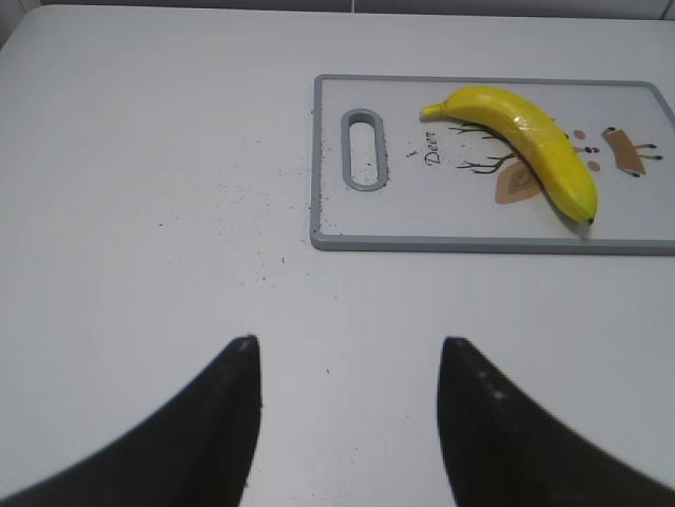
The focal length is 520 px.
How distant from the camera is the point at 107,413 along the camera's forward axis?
1.095 ft

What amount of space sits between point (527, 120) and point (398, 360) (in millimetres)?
252

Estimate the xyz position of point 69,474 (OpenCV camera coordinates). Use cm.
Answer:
(-3.5, 3.0, 6.7)

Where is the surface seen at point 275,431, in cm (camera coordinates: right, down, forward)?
(-4.0, 12.1, 32.6)

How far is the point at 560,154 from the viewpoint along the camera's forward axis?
43.7cm

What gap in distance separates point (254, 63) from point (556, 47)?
34.2 cm

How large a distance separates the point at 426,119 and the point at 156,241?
0.279 meters

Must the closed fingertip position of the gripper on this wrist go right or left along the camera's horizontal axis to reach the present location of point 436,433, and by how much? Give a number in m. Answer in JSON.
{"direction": "right", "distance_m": 0.058}

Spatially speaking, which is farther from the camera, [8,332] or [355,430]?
[8,332]

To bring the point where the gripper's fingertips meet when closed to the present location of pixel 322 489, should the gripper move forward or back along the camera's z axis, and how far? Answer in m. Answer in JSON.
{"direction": "forward", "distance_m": 0.186}

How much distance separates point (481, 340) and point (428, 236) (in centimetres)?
9.6

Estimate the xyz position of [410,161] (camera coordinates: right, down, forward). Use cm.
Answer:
(6.5, -7.2, 47.7)

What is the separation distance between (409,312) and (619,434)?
151 millimetres

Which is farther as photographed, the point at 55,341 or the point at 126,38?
the point at 126,38

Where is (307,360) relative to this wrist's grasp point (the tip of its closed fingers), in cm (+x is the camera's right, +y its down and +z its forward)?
(-2.5, 5.1, 23.6)

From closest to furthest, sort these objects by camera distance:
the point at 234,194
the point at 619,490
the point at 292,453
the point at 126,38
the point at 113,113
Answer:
the point at 619,490
the point at 292,453
the point at 234,194
the point at 113,113
the point at 126,38

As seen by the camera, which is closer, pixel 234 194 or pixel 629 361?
pixel 629 361

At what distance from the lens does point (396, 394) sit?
34.2cm

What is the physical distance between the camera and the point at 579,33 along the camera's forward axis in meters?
0.610

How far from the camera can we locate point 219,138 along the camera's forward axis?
500mm

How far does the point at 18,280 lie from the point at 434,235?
324mm

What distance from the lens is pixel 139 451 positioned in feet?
0.239

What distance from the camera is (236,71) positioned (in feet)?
1.868

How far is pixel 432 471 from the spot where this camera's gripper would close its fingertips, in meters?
0.226

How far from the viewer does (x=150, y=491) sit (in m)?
0.063

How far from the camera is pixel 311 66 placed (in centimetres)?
57.4

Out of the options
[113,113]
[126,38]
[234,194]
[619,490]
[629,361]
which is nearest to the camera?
[619,490]
